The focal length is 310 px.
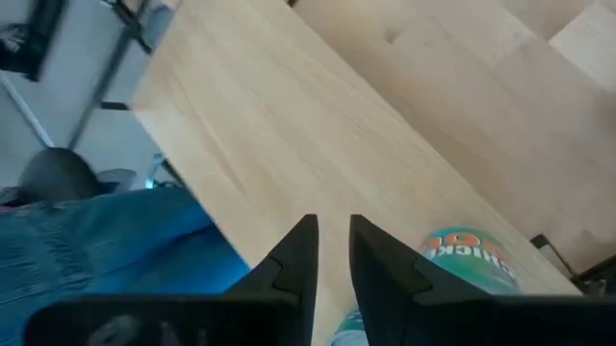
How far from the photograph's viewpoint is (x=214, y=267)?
697mm

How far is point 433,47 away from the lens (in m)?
0.34

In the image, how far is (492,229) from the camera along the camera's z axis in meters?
0.21

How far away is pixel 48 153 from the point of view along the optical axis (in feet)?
2.96

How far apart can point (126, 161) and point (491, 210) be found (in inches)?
76.85

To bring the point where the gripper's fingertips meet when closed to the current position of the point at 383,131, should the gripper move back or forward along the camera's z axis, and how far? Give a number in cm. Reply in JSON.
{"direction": "forward", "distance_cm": 12.0}

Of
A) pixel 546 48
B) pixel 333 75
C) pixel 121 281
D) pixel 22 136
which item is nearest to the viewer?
pixel 333 75

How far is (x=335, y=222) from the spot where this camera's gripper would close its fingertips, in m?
0.15

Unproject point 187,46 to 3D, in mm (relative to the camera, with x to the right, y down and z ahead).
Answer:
(-116, -121, 301)

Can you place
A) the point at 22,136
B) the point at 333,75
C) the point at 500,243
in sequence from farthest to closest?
1. the point at 22,136
2. the point at 333,75
3. the point at 500,243

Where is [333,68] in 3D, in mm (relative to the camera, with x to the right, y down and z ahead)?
(21, -79, 240)

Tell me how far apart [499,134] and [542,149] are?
41 millimetres

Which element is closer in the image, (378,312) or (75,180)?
(378,312)

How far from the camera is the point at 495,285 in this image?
0.15m

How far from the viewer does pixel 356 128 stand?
0.24m

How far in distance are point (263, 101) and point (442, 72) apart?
0.20 meters

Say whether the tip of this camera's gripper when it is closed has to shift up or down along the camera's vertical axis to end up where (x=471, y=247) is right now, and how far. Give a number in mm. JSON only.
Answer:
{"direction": "down", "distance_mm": 26}

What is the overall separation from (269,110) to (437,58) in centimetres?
20.0

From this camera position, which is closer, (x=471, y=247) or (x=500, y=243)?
(x=471, y=247)

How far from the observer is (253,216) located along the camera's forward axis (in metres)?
0.29

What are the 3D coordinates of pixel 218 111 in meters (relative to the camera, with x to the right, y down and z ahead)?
(-0.083, -0.057, 0.295)

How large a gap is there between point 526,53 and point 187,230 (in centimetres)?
68.1

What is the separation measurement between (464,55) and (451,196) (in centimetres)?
19.0

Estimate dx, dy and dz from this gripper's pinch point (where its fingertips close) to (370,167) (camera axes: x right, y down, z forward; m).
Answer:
(0.038, -0.021, 0.128)

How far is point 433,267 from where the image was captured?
6.6cm

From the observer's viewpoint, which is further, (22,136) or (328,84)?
(22,136)

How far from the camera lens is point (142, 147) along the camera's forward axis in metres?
1.70
